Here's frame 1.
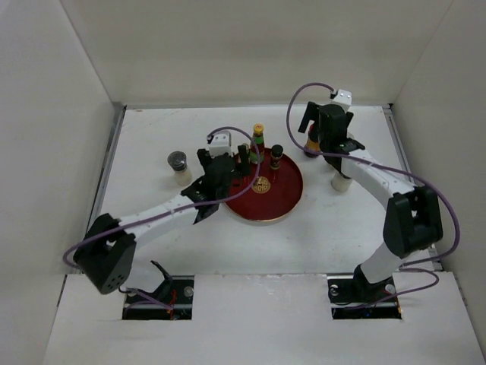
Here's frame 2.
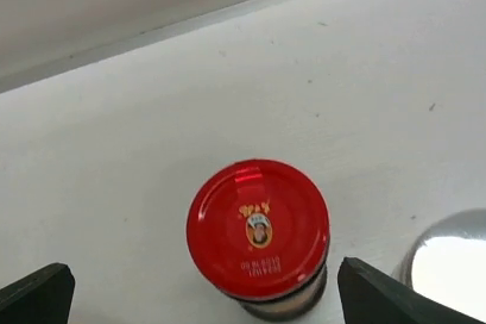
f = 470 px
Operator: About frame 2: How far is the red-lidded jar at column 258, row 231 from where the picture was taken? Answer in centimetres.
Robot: The estimated depth of the red-lidded jar at column 258, row 231 from the camera is 21.1 cm.
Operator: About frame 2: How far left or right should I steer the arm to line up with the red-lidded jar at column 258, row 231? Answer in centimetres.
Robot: The lateral move that lines the hand up with the red-lidded jar at column 258, row 231 is 2.3 cm right.
